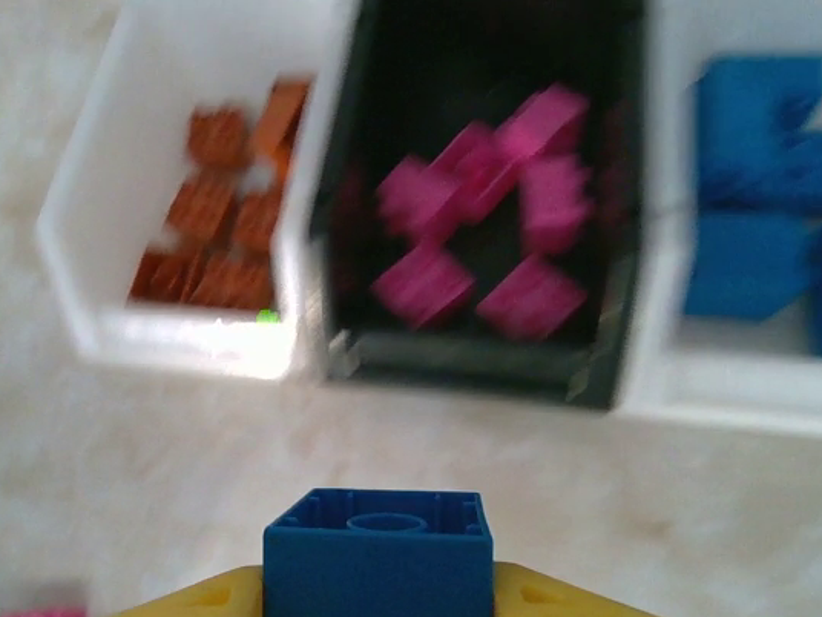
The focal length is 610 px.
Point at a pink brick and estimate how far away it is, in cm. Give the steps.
Pixel: (535, 301)
Opposite edges: (506, 277), (558, 329)
Size in the image = √((558 − 506)² + (329 − 277)²) = 74 px
True size ≈ 3.2 cm
Distance = focal length × true size ÷ size in the image = 610 × 3.2 ÷ 74 = 26.4 cm
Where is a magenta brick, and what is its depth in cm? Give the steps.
Pixel: (486, 172)
Opposite edges: (453, 140), (499, 203)
Size in the image = √((499 − 453)² + (203 − 140)²) = 78 px
True size ≈ 3.8 cm
Distance = focal length × true size ÷ size in the image = 610 × 3.8 ÷ 78 = 29.7 cm
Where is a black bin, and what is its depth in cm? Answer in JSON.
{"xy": [439, 63], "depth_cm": 29.7}
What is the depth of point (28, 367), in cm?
33.0
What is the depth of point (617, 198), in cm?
20.9
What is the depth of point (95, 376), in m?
0.319
